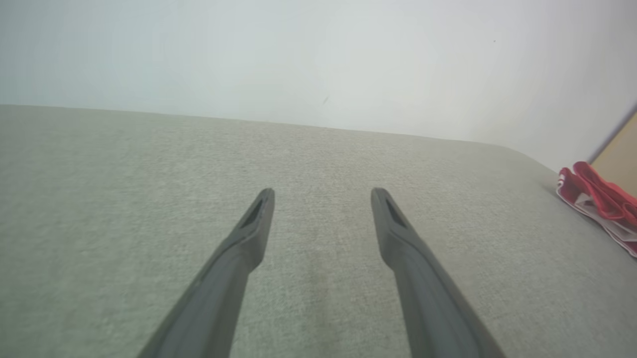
Input: Which sits in front relative to the camera, pixel (494,210) or pixel (138,223)?
Output: Pixel (138,223)
Input: In this image, which is closer: pixel (428,135) or pixel (313,283)?
Output: Pixel (313,283)
Input: Distance from camera to pixel (506,270) minus distance to pixel (145,201): what is it?
Output: Roughly 3.0 cm
Input: depth from camera for pixel (558,266)
Output: Roughly 21.3 cm
